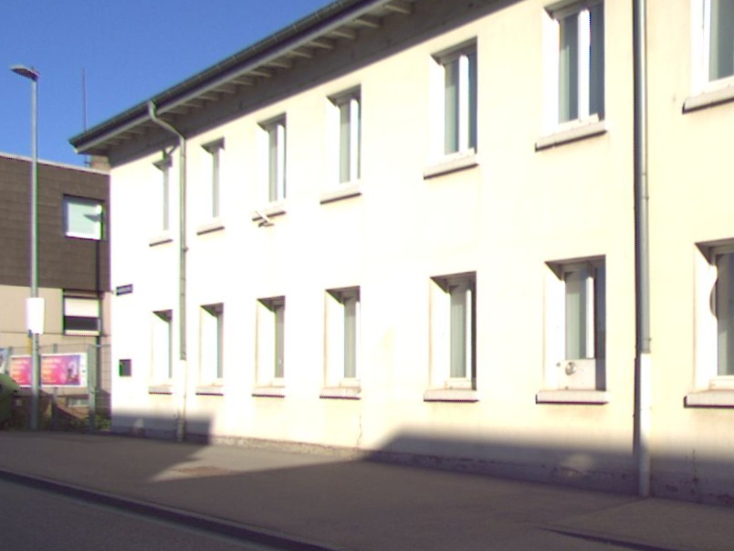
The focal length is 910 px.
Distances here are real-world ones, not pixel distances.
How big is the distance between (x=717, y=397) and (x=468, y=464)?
3952 millimetres

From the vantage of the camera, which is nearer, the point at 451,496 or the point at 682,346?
the point at 682,346

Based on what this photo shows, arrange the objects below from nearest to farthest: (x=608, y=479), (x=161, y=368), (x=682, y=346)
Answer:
(x=682, y=346) → (x=608, y=479) → (x=161, y=368)

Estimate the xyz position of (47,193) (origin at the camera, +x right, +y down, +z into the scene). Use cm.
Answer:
(-924, -226, 2990)

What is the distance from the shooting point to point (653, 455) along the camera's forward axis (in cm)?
927

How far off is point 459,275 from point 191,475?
473 centimetres

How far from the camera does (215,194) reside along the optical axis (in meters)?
18.9

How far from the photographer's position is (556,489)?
34.0 feet

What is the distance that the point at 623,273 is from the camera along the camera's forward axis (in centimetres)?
983

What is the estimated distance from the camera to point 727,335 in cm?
926

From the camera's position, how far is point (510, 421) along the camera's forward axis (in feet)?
36.6

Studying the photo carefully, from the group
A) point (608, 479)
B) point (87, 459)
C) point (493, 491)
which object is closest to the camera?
point (608, 479)

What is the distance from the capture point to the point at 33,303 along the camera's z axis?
29325 millimetres

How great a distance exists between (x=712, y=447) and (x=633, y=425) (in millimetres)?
1040

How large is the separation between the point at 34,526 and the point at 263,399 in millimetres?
6375

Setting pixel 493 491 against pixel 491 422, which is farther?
pixel 491 422

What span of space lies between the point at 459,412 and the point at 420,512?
3.01 m

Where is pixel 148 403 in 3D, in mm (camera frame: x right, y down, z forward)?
(-4445, 2639, 20051)

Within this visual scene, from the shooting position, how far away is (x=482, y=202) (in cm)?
1185

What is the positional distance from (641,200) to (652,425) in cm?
237

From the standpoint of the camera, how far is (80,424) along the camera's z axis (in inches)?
998

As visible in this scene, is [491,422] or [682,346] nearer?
[682,346]

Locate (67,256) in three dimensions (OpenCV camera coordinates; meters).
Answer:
(-8.81, -0.45, 30.02)
